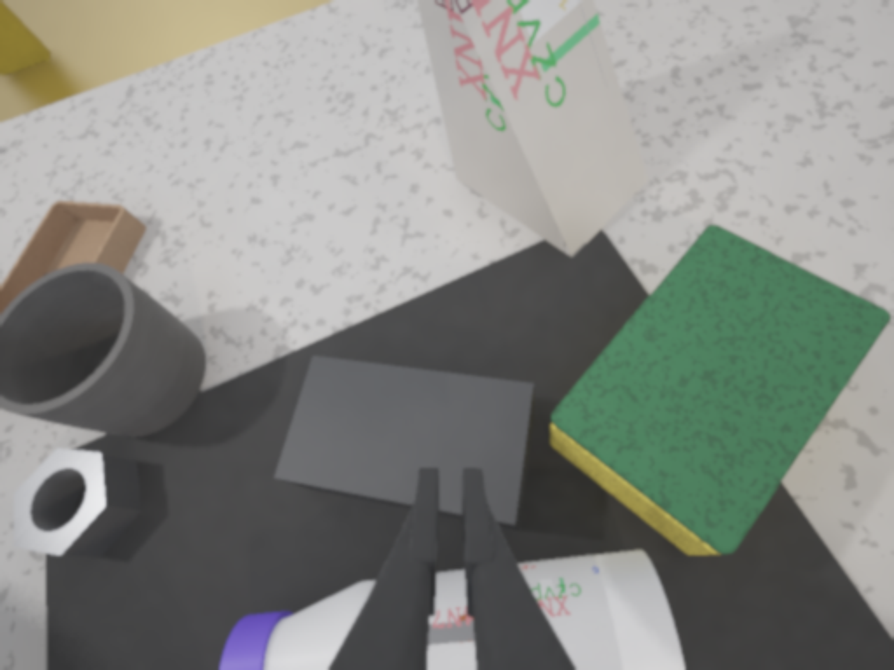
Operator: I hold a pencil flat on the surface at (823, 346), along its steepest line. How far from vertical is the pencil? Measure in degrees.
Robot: 90
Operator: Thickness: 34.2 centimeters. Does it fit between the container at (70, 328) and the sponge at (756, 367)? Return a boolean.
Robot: False
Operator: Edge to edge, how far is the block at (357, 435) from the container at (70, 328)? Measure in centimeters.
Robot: 6.6
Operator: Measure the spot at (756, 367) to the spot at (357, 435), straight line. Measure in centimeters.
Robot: 13.3
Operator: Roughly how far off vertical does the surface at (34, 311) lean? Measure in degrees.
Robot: 1
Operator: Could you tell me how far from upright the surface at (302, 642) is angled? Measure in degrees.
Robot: 60
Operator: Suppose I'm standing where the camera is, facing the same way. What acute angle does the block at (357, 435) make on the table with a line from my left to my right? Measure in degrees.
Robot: 11
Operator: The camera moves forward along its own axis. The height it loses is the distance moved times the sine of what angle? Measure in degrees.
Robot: 64
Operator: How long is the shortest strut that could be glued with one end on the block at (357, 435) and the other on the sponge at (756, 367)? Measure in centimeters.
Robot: 0.7
